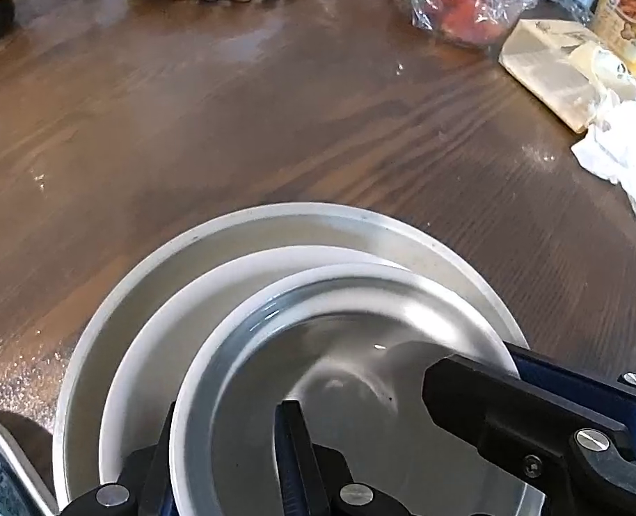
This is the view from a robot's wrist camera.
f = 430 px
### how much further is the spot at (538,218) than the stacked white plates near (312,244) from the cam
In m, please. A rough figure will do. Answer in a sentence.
Seen from the camera, the spot at (538,218) lies further off than the stacked white plates near (312,244) by about 0.11 metres.

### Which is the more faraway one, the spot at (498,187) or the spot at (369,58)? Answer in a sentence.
Of the spot at (498,187) and the spot at (369,58), the one sitting further away is the spot at (369,58).

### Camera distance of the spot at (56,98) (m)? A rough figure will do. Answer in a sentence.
From the viewpoint of this photo, the spot at (56,98) is 0.22 metres away.

